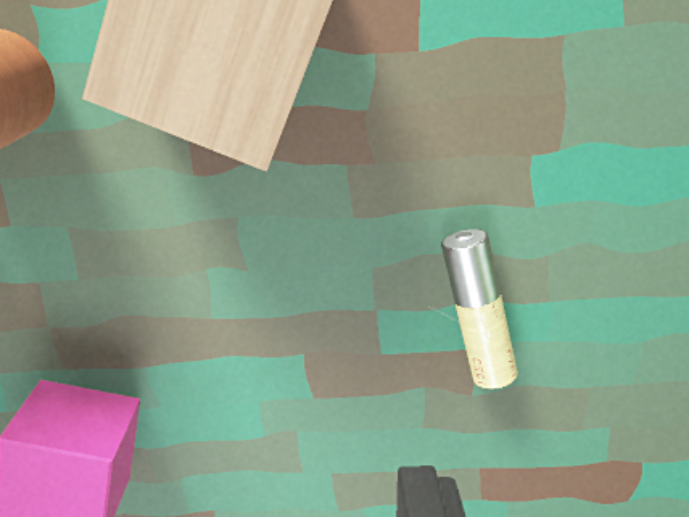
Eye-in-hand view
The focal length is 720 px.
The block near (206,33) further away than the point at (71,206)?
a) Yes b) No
b
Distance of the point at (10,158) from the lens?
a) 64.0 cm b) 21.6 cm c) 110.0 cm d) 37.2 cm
b
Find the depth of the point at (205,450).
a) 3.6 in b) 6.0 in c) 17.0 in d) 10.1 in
d
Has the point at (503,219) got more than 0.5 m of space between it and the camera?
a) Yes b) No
b
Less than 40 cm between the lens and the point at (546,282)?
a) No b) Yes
b
